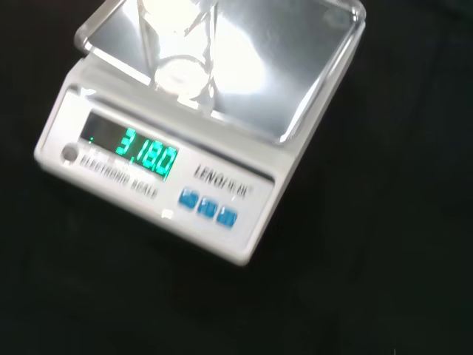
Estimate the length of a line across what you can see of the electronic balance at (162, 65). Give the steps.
True size ≈ 19.3 cm
Edges: (81, 25), (309, 138)
Size in pixels = √((309 - 81)² + (138 - 25)²) = 254 px
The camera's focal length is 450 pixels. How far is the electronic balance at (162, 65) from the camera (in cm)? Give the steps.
Distance from the camera = focal length × true size / size in pixels = 450 × 19.3 / 254 = 34.2 cm
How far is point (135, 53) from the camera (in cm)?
34.0
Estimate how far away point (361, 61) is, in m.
0.450
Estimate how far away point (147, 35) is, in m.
0.349
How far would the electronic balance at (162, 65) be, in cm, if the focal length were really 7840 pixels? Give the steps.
Distance from the camera = focal length × true size / size in pixels = 7840 × 19.3 / 254 = 595.7 cm
